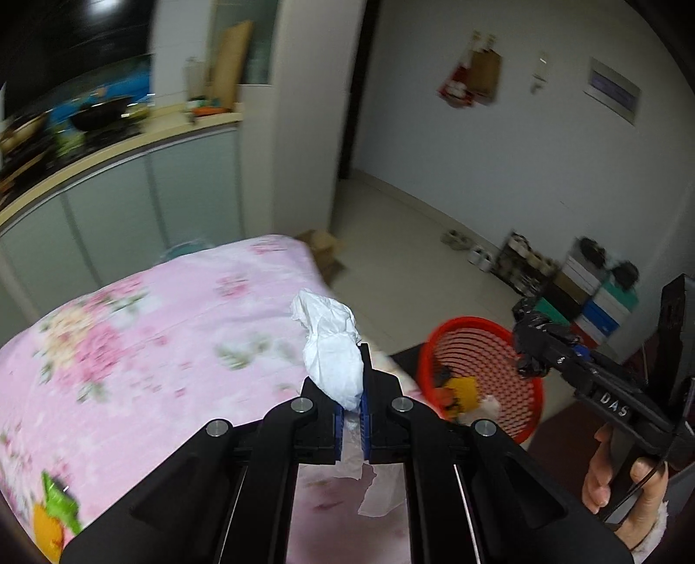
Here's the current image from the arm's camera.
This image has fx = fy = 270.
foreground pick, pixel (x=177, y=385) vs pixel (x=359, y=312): pixel (x=177, y=385)
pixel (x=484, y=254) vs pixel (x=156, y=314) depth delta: 54.3 inches
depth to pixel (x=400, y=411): 2.9 inches
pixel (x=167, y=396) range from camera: 8.3 inches
